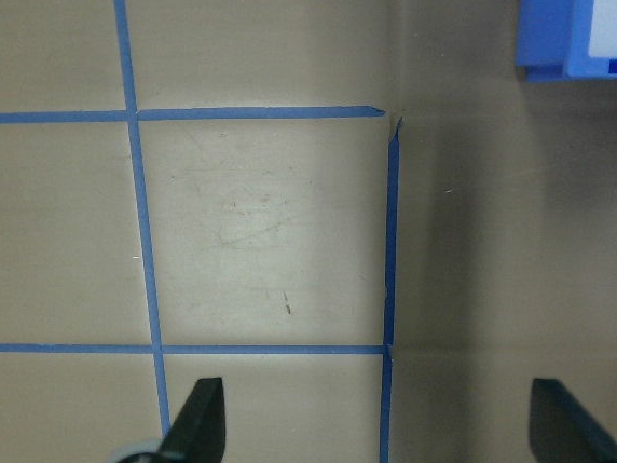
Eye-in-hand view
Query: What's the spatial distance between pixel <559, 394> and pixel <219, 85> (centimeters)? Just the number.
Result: 39.5
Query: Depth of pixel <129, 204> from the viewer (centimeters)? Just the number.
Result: 48.5
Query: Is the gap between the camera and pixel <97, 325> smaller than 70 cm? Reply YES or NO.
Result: YES
